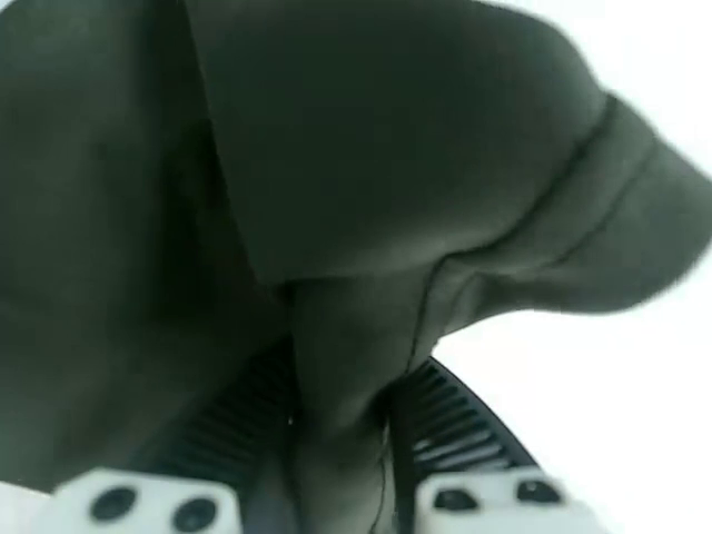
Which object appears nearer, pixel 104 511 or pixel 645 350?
pixel 104 511

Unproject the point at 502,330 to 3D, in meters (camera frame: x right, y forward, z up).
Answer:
(0.062, 0.231, -0.029)

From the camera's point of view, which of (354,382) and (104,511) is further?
(354,382)

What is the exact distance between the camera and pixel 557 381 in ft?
0.80

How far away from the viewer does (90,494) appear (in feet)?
0.24

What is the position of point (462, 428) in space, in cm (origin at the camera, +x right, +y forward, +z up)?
(1.8, 9.2, -3.0)

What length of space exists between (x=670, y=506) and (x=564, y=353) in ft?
0.37

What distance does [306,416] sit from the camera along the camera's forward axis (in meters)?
0.11

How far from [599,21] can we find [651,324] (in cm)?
15.3

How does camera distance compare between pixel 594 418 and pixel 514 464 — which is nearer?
pixel 514 464

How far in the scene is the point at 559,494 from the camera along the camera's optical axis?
76 mm

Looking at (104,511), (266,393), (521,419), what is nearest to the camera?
(104,511)

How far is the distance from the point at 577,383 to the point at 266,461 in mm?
203

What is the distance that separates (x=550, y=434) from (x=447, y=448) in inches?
7.04

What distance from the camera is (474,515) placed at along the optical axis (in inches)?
2.81

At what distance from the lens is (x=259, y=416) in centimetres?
9.6

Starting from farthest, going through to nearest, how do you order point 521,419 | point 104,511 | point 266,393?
point 521,419 → point 266,393 → point 104,511

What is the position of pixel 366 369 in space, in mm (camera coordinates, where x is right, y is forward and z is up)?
(0, 104, -21)

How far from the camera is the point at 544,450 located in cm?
24.2

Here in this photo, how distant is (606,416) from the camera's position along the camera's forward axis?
254 millimetres

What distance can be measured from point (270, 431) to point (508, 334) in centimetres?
16.3

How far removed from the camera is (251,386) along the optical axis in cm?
10.4
